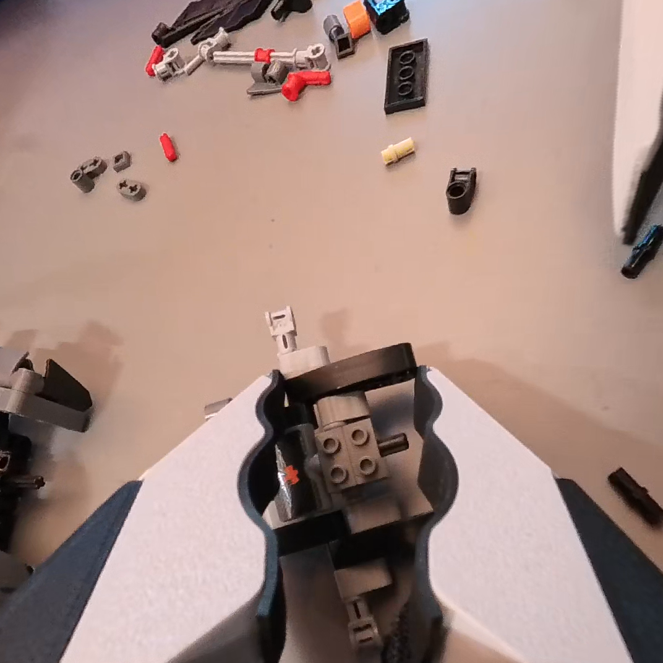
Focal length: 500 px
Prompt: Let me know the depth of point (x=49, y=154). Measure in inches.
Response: Around 11.6 in

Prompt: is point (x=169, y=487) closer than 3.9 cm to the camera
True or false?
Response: False

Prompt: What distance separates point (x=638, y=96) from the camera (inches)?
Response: Around 5.4 in

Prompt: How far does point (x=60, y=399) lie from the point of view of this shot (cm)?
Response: Around 19.1 cm

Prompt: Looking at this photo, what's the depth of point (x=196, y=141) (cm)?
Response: Around 25.4 cm

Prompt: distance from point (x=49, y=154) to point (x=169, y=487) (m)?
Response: Around 0.266 m

